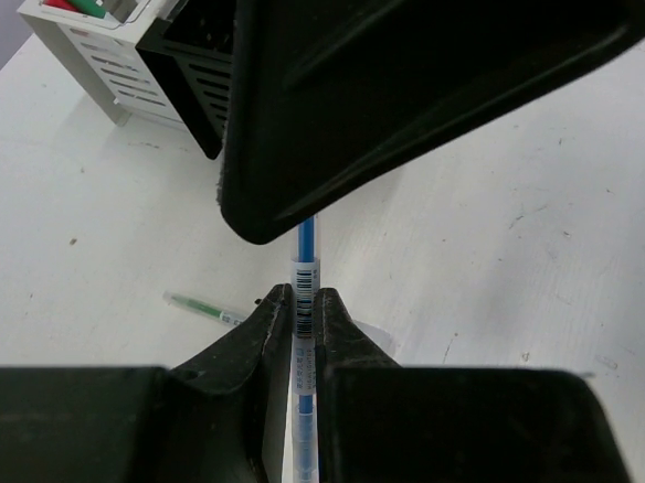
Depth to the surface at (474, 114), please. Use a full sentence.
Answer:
The depth of the surface at (474, 114) is 73 millimeters.
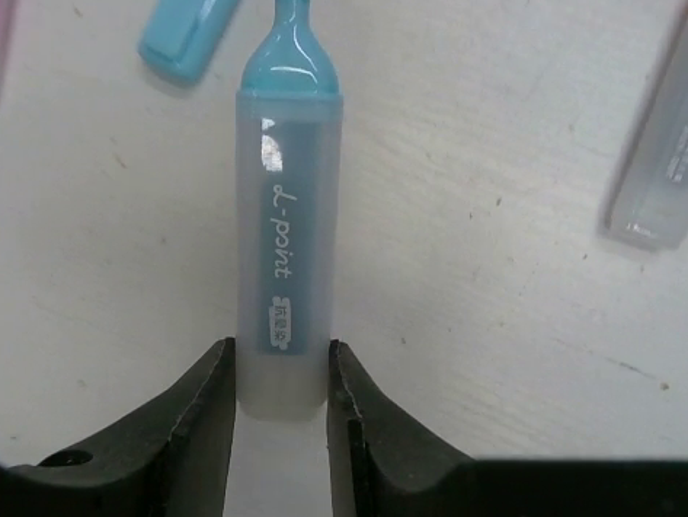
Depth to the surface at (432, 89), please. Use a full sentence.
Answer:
The depth of the surface at (432, 89) is 202 millimeters.
